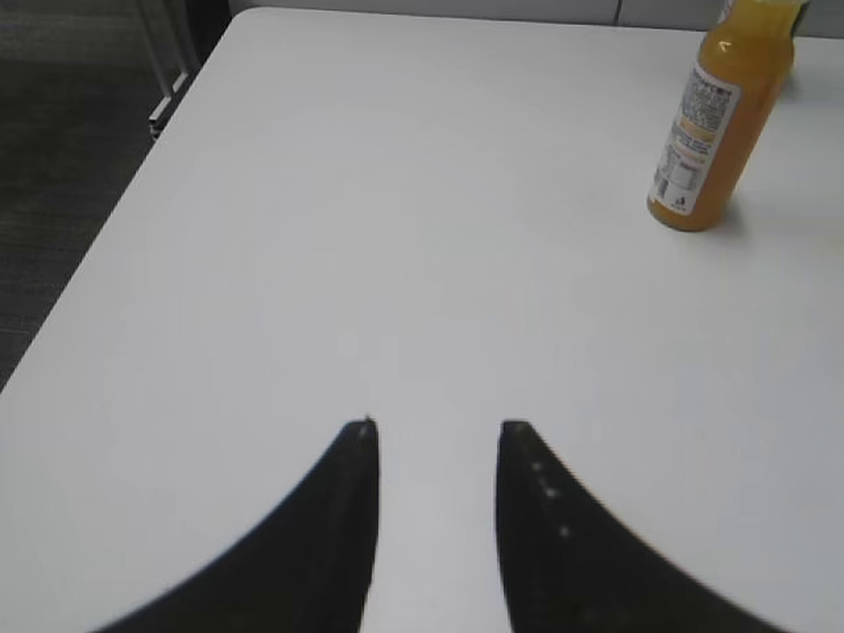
- gap fingertips the bottle near (745, 58): 35.5cm
